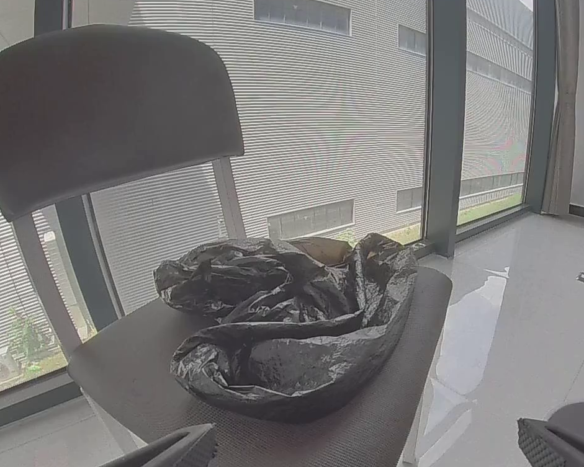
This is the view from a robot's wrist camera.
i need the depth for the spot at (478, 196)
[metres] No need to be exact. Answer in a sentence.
Along the camera's viewing axis, the spot at (478, 196) is 1.85 metres out.
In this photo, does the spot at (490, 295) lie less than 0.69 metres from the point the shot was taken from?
nope
